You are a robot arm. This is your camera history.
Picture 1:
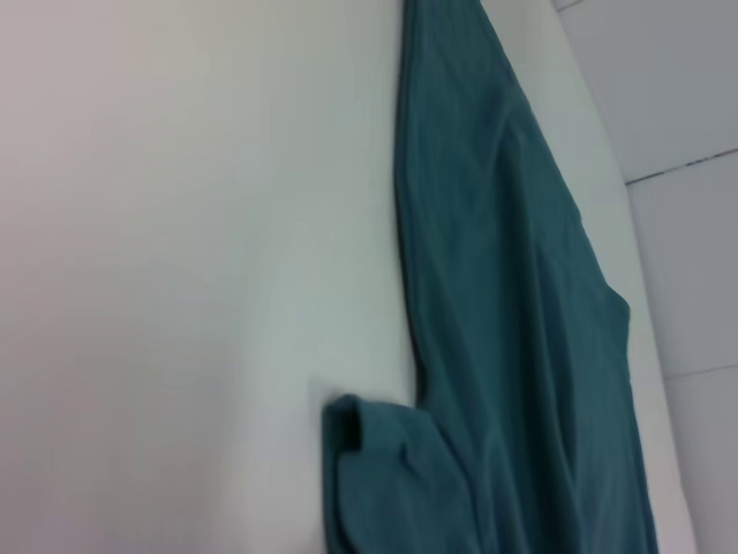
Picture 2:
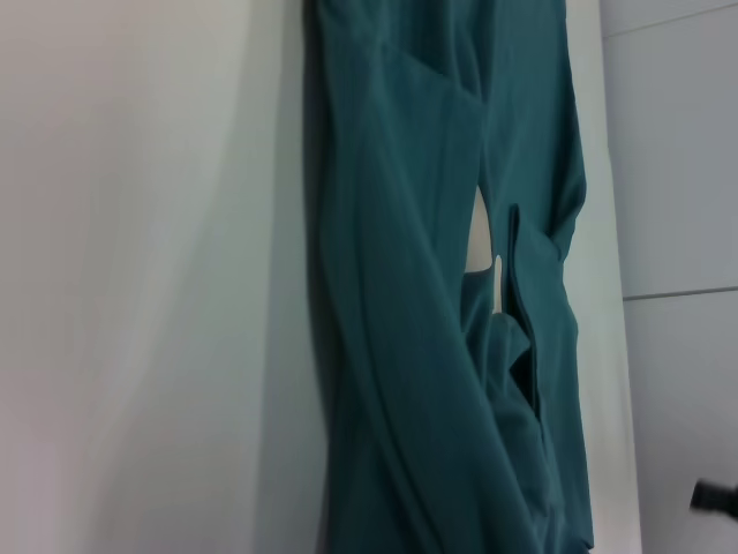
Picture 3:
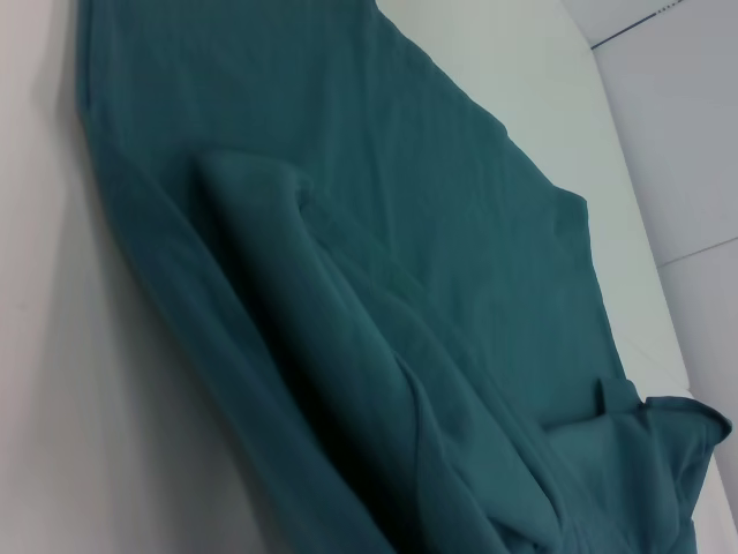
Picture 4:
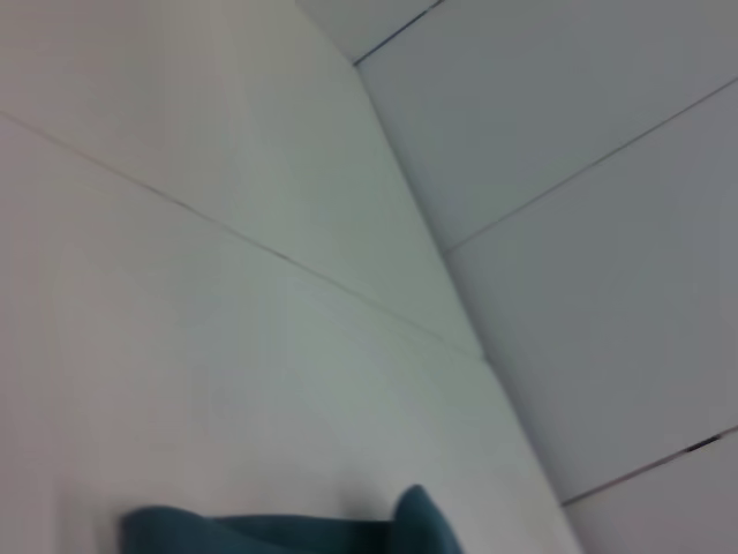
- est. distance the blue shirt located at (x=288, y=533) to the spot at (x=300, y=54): 0.72 m.
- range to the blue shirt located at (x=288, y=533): 0.37 m.
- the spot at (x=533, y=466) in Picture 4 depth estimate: 0.85 m.
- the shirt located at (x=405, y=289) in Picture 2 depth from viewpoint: 0.24 m.
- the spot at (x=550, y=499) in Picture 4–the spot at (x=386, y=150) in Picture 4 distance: 0.55 m.
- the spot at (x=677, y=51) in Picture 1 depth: 1.06 m.
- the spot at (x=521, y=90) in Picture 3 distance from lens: 0.69 m.
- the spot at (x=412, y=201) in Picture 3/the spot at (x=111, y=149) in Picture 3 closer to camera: The spot at (x=111, y=149) in Picture 3.
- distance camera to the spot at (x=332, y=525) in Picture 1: 0.22 m.
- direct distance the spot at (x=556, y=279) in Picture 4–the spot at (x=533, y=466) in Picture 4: 0.25 m.
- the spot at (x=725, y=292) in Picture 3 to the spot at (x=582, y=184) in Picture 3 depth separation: 0.12 m.
